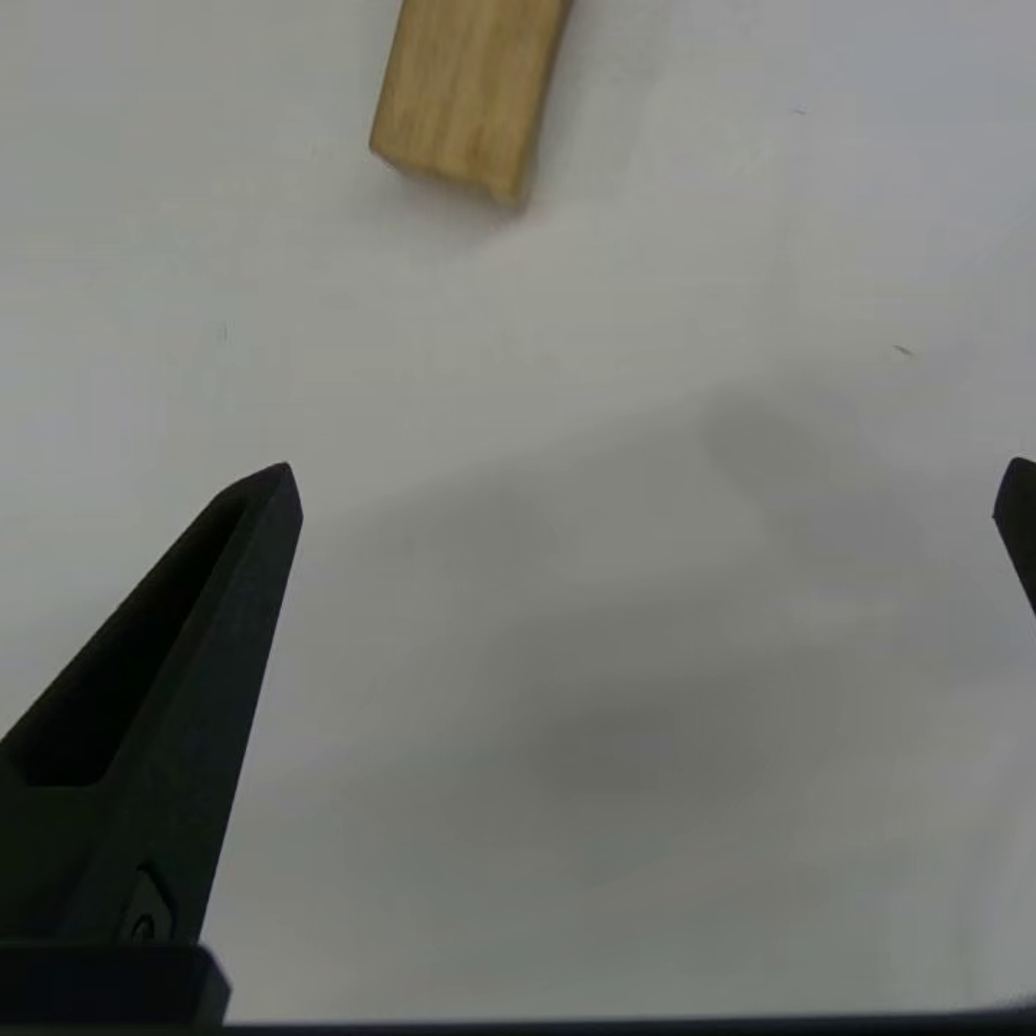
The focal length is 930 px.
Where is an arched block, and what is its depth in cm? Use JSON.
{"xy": [468, 92], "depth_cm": 16.7}
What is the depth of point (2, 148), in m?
0.199
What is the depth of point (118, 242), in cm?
20.3
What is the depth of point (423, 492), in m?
0.213
